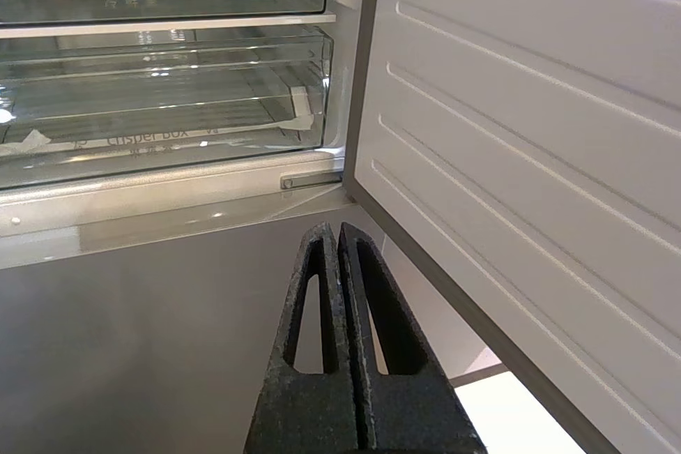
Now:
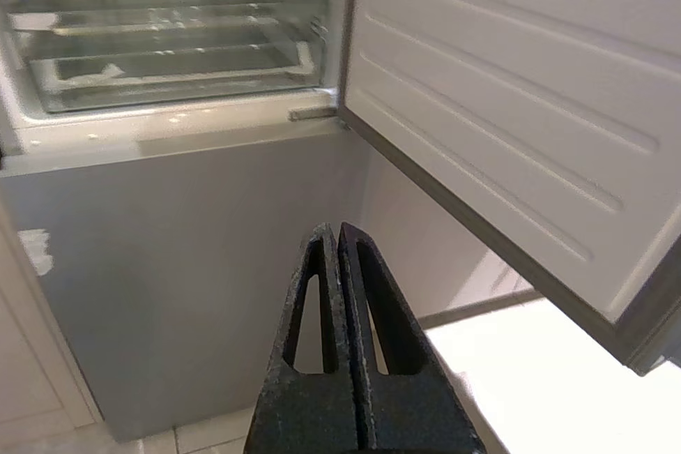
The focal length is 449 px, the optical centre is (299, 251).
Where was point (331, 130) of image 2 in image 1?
[333, 205]
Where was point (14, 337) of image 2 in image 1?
out of view
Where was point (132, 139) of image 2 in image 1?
[71, 222]
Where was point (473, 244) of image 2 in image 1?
[493, 303]
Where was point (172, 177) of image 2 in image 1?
[126, 271]
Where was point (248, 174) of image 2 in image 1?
[228, 260]
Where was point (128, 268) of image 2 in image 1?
[75, 376]
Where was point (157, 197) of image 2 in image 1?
[107, 295]
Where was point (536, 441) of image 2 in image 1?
out of view
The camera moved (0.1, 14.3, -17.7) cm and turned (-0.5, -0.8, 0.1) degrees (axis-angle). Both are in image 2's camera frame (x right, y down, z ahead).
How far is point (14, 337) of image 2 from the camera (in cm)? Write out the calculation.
Match in image 1: out of view, so can't triangulate
Depth by eye: about 90.9 cm
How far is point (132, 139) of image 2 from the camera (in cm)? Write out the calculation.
Match in image 1: (71, 222)
Lens distortion: small
With the camera's turn undone = (71, 222) rotated by (0.5, 0.8, -0.1) degrees = (79, 219)
Disparity in y = 219 - 139 = 80 px
Pixels from centre = 219 - 251 = -32 px
Depth = (focal length * move down - pixels from centre * move ahead) / disparity = (449 * 14.3 - (-32) * (-17.7)) / 80 = (6420.7 - 566.4) / 80 = 5854.3 / 80 = 73.2 cm
